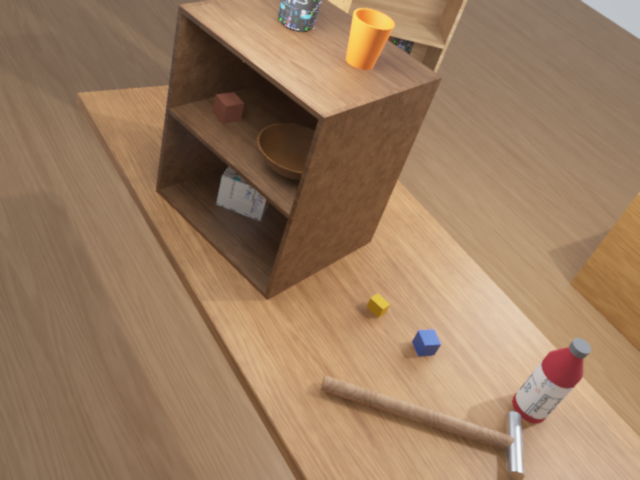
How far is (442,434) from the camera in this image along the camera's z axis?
3.431 feet

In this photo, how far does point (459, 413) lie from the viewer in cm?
108.5

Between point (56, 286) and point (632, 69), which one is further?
point (632, 69)

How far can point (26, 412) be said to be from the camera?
1702 mm

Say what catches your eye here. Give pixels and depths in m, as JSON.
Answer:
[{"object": "cube", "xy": [228, 107], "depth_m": 1.143}, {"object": "bowl", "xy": [286, 148], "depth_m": 1.145}]

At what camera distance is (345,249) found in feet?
4.161

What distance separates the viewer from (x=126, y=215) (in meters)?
2.316

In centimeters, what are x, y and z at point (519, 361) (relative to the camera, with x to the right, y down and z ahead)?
(36.8, 22.4, 120.8)

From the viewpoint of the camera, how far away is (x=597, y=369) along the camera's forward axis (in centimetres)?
237.7

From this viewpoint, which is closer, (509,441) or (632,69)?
(509,441)

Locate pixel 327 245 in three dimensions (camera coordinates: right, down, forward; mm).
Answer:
(14, 10, 1192)

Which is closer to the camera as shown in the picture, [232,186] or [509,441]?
[509,441]

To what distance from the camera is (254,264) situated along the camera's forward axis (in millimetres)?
1198

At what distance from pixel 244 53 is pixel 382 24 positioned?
0.227 metres

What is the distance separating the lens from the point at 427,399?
3.572 feet

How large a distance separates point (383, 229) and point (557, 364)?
1.567ft

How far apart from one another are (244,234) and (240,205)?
0.063 meters

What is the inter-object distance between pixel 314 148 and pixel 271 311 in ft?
1.095
